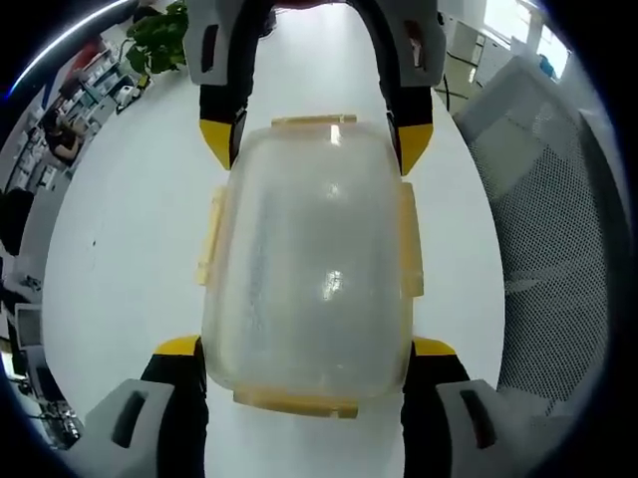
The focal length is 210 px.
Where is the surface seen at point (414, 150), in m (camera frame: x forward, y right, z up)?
(0.109, 0.059, 0.055)

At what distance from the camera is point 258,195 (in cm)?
13.1

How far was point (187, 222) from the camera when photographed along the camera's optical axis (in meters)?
0.208

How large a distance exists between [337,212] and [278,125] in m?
0.088

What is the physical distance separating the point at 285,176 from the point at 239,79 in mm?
70

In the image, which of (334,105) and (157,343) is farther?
(334,105)

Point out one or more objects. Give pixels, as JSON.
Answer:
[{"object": "white table", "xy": [121, 249]}, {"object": "potted plant", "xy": [154, 45]}]

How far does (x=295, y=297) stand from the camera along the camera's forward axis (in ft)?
0.346

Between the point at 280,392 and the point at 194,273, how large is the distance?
150 millimetres

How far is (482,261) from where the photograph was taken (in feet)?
0.506

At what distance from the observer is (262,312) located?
0.104m

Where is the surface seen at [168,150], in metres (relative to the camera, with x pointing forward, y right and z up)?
(0.263, -0.241, 0.150)

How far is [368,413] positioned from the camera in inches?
5.05

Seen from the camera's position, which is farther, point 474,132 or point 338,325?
point 474,132

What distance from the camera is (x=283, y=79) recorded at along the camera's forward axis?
28.1cm

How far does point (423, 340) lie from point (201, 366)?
0.114 m

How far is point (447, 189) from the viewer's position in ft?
0.594

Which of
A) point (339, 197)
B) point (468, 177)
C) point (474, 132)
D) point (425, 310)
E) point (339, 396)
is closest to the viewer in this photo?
point (339, 396)
